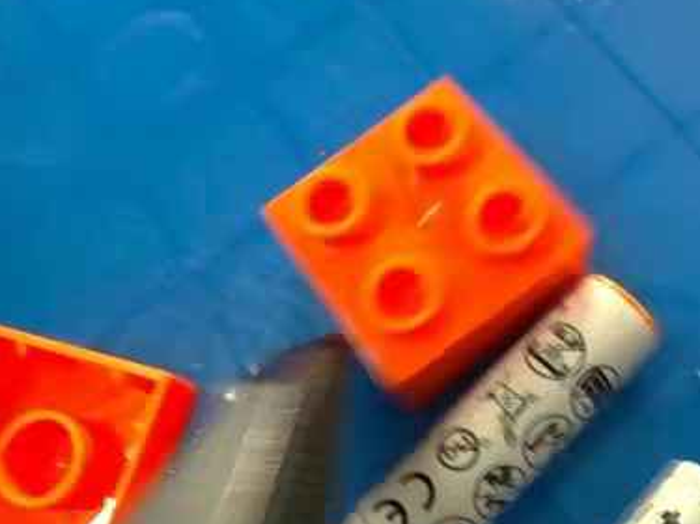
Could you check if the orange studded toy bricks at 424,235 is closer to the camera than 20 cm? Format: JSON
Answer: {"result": true}
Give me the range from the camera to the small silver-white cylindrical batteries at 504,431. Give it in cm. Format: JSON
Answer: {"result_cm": 9.6}
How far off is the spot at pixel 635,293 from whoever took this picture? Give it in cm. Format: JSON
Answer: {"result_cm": 11.0}
